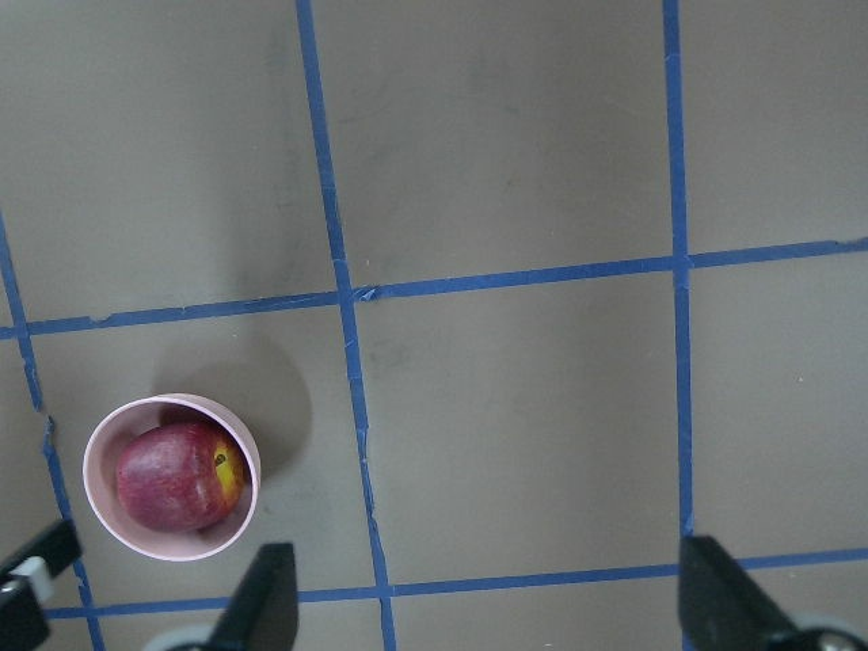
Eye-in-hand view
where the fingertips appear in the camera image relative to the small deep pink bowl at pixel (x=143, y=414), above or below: below
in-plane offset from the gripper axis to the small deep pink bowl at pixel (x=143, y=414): left: 21.8 cm, down: 3.1 cm
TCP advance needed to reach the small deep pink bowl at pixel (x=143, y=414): 27.1 cm
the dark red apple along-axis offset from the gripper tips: 24.5 cm
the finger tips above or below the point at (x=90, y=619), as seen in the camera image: above
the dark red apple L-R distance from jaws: left: 18.1 cm
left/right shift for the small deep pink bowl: left: 21.8 cm
